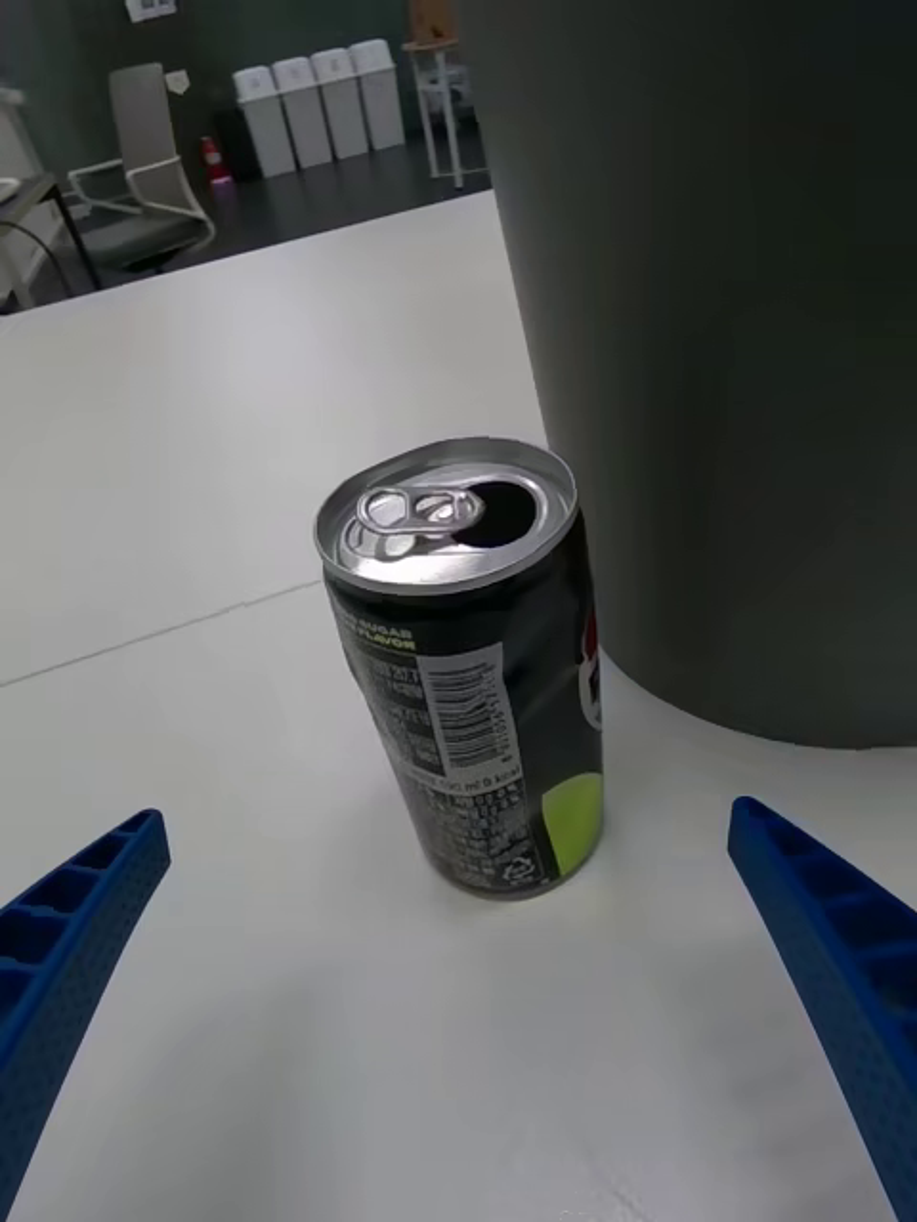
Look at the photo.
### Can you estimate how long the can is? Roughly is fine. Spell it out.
Eleven centimetres.

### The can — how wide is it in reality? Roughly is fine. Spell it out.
Five centimetres.

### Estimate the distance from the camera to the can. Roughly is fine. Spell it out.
Thirteen centimetres.

